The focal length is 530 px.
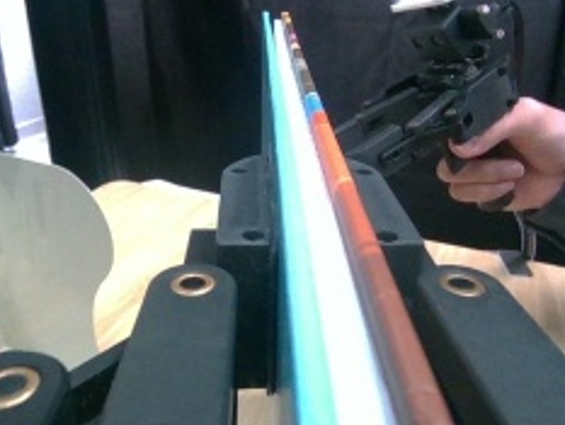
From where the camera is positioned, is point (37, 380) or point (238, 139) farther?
point (238, 139)

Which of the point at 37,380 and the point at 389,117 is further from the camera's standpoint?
the point at 389,117

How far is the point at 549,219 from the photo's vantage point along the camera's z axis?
1.302 ft

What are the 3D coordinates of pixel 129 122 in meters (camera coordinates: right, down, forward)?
(-0.478, -0.280, 1.605)

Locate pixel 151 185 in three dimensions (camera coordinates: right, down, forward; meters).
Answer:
(-0.176, -0.036, 0.694)

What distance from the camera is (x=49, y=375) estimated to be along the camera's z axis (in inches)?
2.35

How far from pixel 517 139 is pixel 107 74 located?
136.8 centimetres

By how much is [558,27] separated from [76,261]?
1.079 m

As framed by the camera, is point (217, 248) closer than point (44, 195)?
Yes

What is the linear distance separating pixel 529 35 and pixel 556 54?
0.213ft

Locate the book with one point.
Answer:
(316, 258)

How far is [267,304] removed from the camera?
9.0 cm

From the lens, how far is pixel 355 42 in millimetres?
1249

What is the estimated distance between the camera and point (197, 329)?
0.066 metres

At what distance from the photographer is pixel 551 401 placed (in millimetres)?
55

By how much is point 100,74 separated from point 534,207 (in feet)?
4.432

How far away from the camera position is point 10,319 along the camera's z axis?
388mm

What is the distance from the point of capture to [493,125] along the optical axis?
0.341 meters
